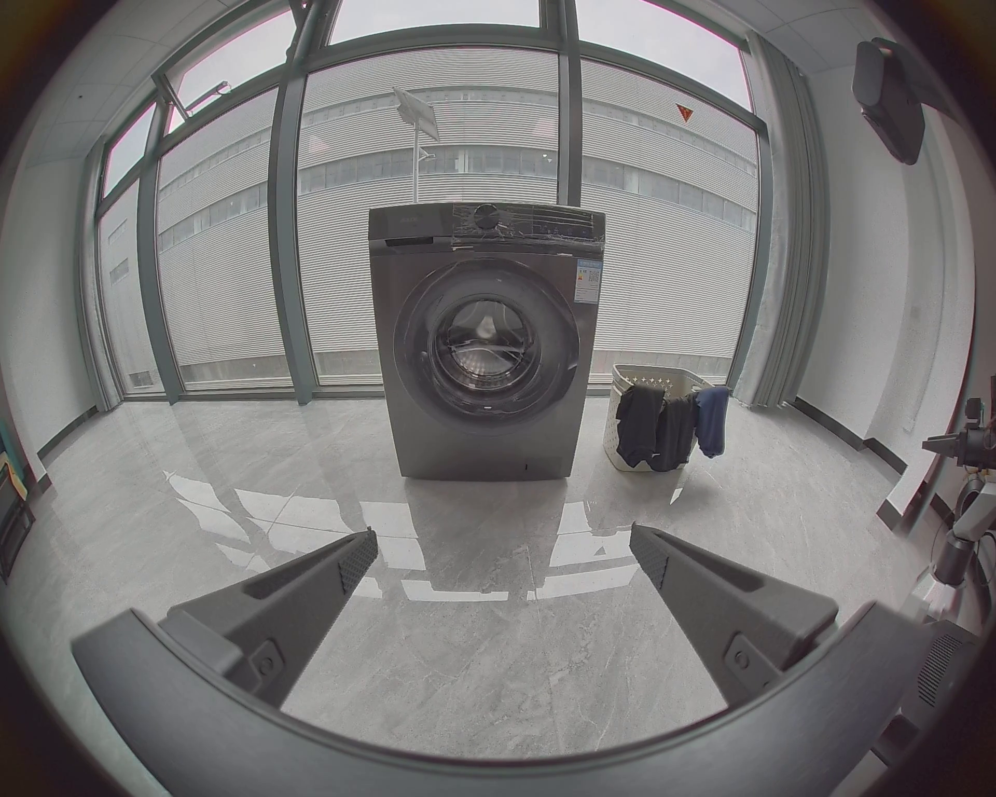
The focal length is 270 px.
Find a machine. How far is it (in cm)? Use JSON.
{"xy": [485, 294], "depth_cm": 63.1}
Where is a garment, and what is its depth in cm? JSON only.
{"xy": [676, 424], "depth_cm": 78.9}
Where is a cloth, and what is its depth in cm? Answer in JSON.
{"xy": [710, 427], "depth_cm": 78.1}
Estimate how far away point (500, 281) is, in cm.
62.2
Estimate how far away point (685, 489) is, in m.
0.844
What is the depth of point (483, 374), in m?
0.743
